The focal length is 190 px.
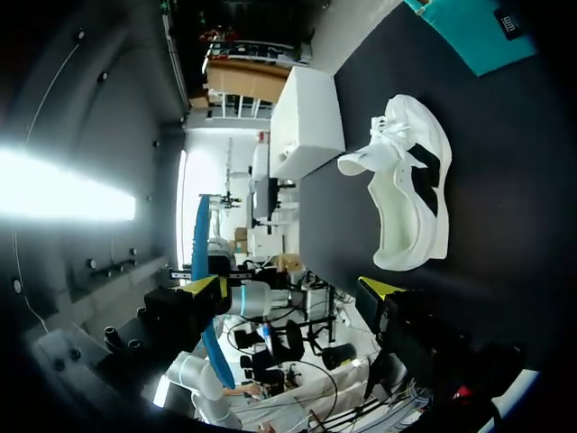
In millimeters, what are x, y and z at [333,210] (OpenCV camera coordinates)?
(133, -6, 579)

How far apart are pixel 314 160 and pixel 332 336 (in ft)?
6.93

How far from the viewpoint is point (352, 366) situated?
4.662 ft

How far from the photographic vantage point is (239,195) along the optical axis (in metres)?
4.40

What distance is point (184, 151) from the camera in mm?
4415

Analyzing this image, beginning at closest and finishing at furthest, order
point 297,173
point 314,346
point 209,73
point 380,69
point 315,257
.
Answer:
point 380,69 < point 315,257 < point 297,173 < point 314,346 < point 209,73

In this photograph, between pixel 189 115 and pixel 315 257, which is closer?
pixel 315 257

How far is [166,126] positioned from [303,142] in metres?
5.55

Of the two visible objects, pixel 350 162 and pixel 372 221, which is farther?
pixel 372 221

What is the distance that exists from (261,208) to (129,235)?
307.9 cm

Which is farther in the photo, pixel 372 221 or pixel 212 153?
pixel 212 153

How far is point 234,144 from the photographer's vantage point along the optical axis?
4722 millimetres

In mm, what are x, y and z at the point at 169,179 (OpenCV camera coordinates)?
(-3150, -876, 4215)

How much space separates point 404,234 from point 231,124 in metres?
5.38

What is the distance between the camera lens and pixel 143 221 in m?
3.56

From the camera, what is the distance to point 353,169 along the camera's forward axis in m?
0.25

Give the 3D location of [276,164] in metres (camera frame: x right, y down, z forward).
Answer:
(-0.058, -0.206, 0.802)

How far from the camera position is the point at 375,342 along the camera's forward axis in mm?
1228

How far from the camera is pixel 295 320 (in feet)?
7.33

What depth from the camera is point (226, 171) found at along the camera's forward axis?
399.1 cm

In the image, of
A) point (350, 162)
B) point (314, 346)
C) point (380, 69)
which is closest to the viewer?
point (350, 162)

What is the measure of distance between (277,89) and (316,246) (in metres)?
3.37

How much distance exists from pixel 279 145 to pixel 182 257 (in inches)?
188.90
